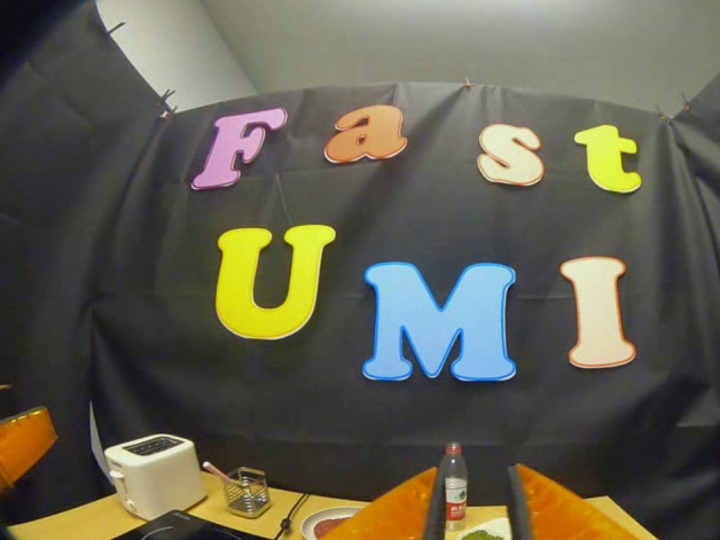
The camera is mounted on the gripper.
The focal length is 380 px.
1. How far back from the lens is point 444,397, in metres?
0.762
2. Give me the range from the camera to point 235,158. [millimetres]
1073
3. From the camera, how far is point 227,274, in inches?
37.7
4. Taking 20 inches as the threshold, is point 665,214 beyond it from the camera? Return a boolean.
True
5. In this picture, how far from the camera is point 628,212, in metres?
0.805
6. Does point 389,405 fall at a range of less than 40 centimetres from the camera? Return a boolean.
False
